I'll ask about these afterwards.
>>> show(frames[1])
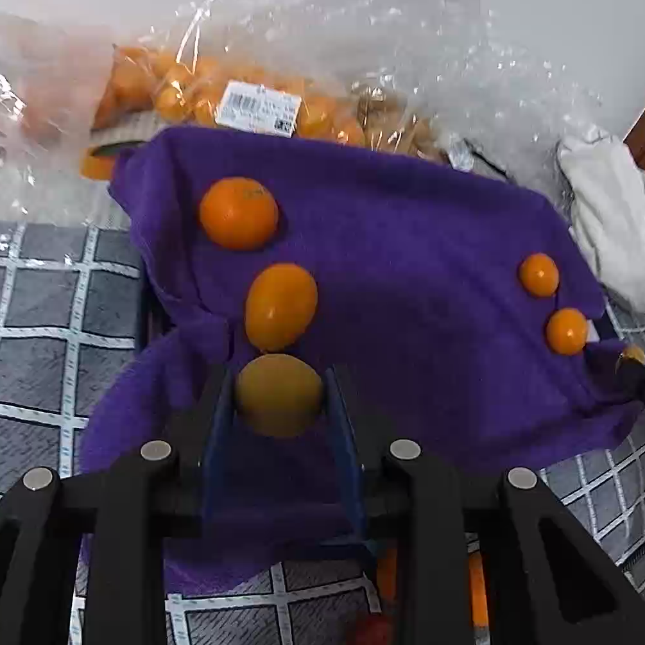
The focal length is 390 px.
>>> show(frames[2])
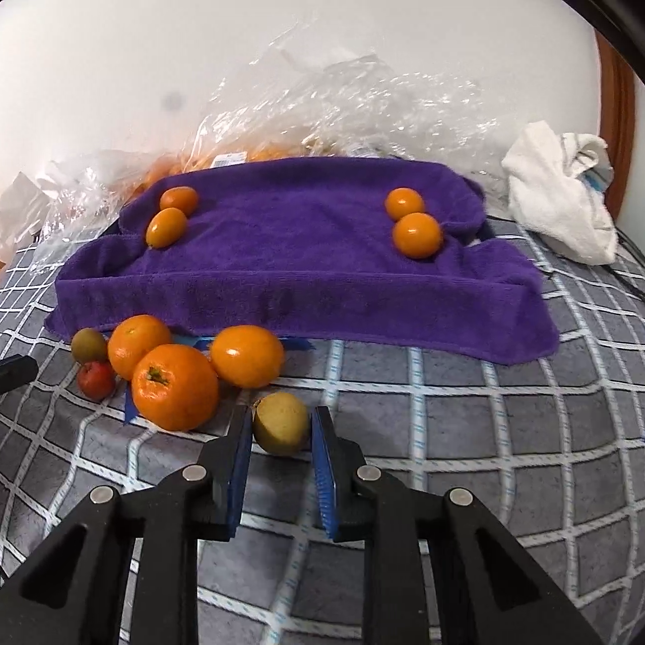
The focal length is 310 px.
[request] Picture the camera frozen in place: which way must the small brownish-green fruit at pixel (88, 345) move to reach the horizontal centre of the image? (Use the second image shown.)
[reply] Right
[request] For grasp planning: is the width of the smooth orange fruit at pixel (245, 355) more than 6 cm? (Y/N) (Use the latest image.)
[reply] N
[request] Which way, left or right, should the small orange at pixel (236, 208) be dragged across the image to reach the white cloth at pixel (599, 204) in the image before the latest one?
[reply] Right
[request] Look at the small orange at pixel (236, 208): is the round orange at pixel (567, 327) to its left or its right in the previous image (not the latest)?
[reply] Right
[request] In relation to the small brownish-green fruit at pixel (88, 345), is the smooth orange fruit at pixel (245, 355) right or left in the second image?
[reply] Right
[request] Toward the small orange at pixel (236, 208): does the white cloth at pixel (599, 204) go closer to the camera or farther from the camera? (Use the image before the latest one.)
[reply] Closer
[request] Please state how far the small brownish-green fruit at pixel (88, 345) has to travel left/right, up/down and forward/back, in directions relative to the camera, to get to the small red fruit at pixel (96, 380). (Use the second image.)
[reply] 1.8 cm to the right, 1.9 cm down and 1.7 cm back
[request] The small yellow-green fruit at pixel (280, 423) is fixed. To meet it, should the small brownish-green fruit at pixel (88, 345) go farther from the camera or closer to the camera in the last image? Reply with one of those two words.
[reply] Closer
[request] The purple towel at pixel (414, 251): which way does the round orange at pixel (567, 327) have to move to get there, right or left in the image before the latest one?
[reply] Left
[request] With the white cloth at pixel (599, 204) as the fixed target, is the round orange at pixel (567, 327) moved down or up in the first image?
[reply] Up
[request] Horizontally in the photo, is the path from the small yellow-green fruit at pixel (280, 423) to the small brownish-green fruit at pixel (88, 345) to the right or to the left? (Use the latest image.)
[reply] Left
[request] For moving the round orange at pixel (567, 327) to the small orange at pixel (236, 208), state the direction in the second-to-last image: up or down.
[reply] Up
